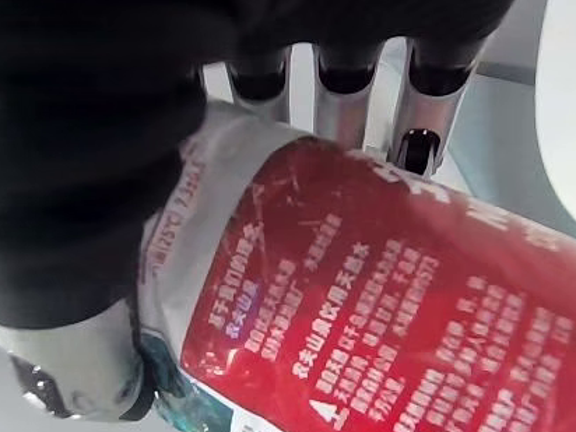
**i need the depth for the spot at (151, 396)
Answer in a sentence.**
Measured from the camera, the spot at (151, 396) is 8.4cm away.

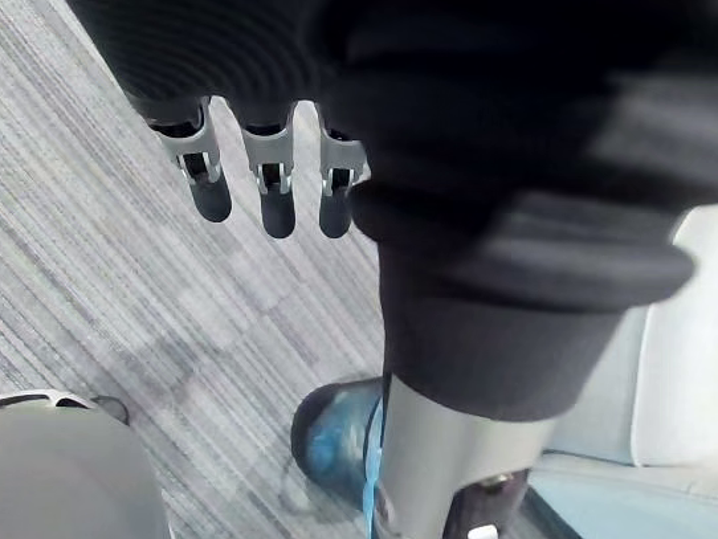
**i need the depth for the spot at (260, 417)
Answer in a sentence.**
Measured from the camera, the spot at (260, 417) is 61.2cm away.

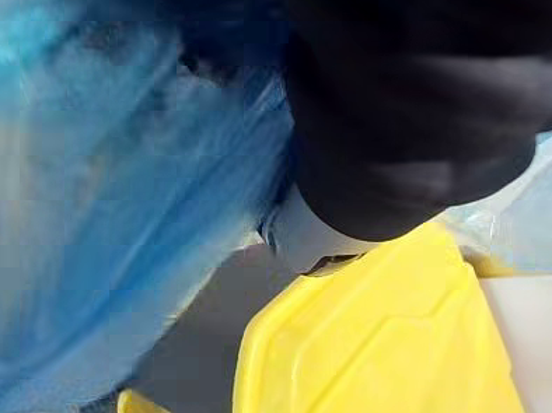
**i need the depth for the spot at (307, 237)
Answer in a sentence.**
Measured from the camera, the spot at (307, 237) is 9.1cm away.

